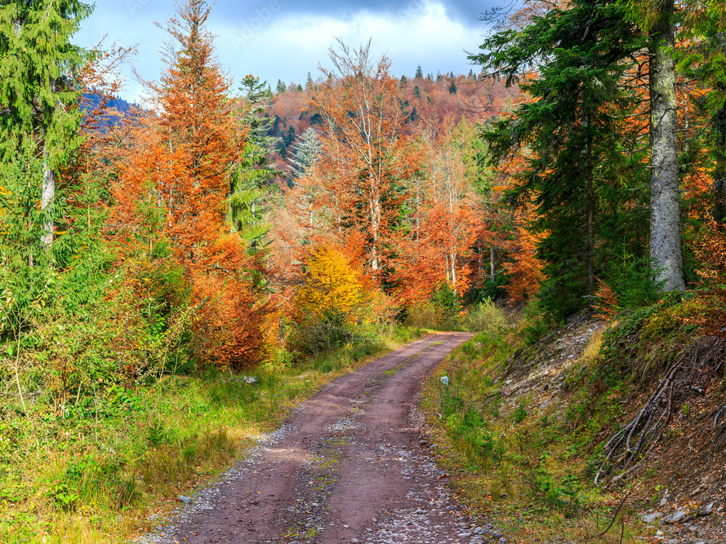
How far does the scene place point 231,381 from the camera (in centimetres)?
1493

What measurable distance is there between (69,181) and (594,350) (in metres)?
18.8

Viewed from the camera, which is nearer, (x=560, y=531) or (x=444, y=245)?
(x=560, y=531)

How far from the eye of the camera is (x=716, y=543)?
162 inches

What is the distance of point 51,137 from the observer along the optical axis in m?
14.9

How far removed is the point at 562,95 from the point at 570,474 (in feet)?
28.5

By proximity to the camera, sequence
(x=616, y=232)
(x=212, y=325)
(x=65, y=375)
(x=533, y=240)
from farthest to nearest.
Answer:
1. (x=533, y=240)
2. (x=212, y=325)
3. (x=616, y=232)
4. (x=65, y=375)

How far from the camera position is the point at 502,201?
13035mm

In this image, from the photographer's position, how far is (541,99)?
1142 cm

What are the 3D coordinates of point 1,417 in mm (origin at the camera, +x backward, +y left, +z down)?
(-6796, 5639, 2277)

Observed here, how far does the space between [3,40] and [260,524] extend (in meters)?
17.6

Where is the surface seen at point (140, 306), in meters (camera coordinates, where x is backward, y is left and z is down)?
(-12.30, 6.27, 0.96)

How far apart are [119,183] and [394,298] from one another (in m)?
17.2

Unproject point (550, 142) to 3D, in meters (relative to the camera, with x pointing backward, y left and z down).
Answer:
(-11.63, -4.95, -3.44)

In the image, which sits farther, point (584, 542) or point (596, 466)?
point (596, 466)

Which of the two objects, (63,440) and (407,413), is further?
(407,413)

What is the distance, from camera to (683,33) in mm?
8391

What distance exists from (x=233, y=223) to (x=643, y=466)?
68.0ft

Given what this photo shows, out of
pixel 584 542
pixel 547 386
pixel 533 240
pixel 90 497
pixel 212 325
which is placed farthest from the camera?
pixel 533 240

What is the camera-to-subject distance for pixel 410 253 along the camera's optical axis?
2919 cm

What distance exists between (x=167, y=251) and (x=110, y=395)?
735cm

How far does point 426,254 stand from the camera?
101 feet

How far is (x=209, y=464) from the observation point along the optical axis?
27.9 feet
